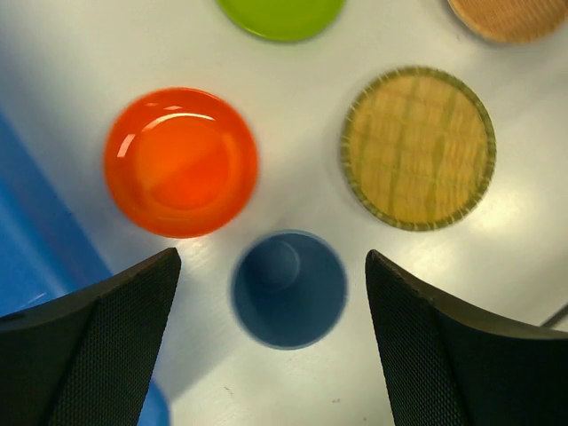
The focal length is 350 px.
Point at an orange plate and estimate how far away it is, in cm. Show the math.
Position in the image: (182, 163)
Edge pixels: (104, 162), (256, 162)
Size in pixels = 256 - 104 = 152 px
Real size ~ 14.8 cm
Depth = focal length * real size / size in pixels = 350 * 14.8 / 152 = 34.1 cm
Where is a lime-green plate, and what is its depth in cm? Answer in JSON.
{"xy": [275, 19], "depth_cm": 36.7}
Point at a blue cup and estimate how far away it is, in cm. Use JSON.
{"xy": [288, 295], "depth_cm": 35.4}
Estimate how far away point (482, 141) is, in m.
0.386
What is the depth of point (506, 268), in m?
0.408
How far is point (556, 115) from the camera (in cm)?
41.5
